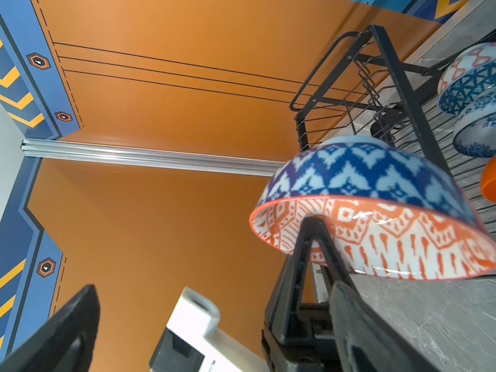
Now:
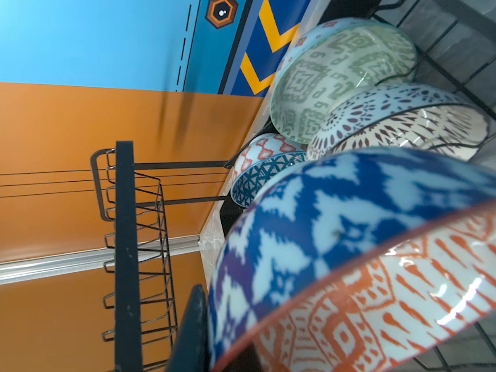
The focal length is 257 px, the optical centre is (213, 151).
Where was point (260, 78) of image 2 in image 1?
[452, 0]
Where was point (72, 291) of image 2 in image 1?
[190, 183]
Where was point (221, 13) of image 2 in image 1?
out of view
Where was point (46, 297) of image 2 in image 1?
[172, 182]
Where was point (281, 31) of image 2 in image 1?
out of view
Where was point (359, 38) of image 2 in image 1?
out of view
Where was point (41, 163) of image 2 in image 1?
[221, 59]
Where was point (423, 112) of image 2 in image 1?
out of view
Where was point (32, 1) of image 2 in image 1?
out of view
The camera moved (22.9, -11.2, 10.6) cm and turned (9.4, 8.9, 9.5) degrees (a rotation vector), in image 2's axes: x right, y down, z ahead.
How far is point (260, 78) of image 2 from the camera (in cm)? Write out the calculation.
In image 1: (452, 0)
Lens distortion: small, but non-square pixels can throw off triangulation
Depth by eye ≈ 46.1 cm
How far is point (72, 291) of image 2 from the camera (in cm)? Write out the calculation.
In image 1: (190, 183)
Lens distortion: small, but non-square pixels can throw off triangulation
Depth by eye ≈ 76.3 cm
